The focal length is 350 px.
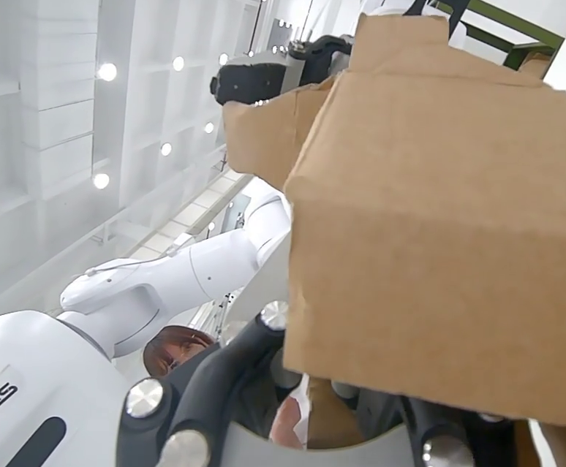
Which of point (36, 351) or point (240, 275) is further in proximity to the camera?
point (240, 275)

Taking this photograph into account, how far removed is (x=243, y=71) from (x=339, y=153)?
0.115m

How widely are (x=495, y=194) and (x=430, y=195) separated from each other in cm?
1.2

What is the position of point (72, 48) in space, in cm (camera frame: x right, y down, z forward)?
(-220.2, -192.3, 371.3)

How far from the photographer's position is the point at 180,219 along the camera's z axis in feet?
19.930

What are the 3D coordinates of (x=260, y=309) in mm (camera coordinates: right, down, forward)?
(-6, 19, 93)

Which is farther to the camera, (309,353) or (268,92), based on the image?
(268,92)

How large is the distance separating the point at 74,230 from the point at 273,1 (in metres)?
4.949

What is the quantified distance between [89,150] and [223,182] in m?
2.452

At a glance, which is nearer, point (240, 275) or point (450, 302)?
point (450, 302)

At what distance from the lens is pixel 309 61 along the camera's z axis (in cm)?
17.9

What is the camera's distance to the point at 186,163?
6.185m

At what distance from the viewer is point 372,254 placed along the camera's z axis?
2.17 inches

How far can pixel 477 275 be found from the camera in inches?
2.00

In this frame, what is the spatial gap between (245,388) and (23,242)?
4922mm

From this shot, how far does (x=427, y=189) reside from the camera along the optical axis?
2.31 inches

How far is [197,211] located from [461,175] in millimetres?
6249

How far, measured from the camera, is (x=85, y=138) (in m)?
4.318

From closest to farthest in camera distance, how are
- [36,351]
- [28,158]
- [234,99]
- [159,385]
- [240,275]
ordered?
[159,385]
[234,99]
[36,351]
[240,275]
[28,158]

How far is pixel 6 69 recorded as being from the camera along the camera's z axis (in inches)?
135.12

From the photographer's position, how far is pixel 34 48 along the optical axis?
339.2 cm

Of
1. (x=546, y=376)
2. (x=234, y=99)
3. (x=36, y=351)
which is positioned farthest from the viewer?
(x=36, y=351)

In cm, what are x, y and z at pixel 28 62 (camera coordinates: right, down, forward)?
(-247.2, -165.4, 347.5)
